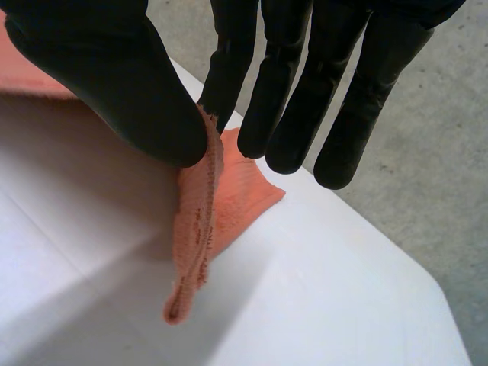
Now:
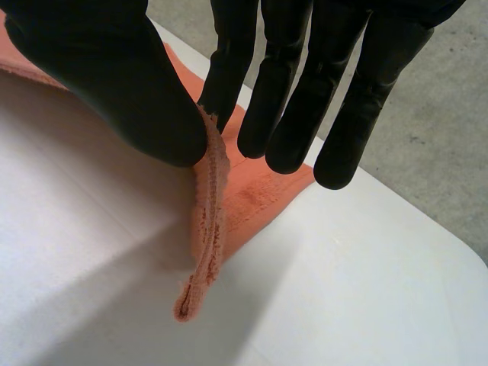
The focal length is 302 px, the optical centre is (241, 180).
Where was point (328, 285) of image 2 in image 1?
[285, 322]
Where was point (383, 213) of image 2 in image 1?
[349, 241]
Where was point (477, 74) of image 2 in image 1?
[443, 111]
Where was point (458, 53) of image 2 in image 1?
[426, 90]
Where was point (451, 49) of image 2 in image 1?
[420, 86]
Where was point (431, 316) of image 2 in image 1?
[385, 351]
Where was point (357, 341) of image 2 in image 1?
out of view
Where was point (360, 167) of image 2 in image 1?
hidden
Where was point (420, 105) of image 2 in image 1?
[390, 136]
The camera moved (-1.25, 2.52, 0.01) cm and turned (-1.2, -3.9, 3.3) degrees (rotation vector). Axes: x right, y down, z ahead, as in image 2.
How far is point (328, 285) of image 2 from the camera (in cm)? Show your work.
In image 1: (285, 322)
Lens distortion: small
Corrected for the turn = (285, 322) rotated by (1.2, 3.9, -3.3) degrees = (314, 313)
Disparity in y = 313 - 285 = 28 px
Pixels from centre = 313 - 180 = 133 px
Depth = (focal length * move down - pixels from centre * move ahead) / disparity = (302 * 2.52 - 133 * 0.01) / 28 = (761.04 - 1.33) / 28 = 759.71 / 28 = 27.1 cm
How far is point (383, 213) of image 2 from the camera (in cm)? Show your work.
In image 1: (349, 241)
Lens distortion: small
Corrected for the turn = (349, 241) rotated by (1.2, 3.9, -3.3) degrees = (376, 229)
Disparity in y = 229 - 213 = 16 px
Pixels from centre = 229 - 180 = 49 px
Depth = (focal length * move down - pixels from centre * move ahead) / disparity = (302 * 2.52 - 49 * 0.01) / 16 = (761.04 - 0.49) / 16 = 760.55 / 16 = 47.5 cm
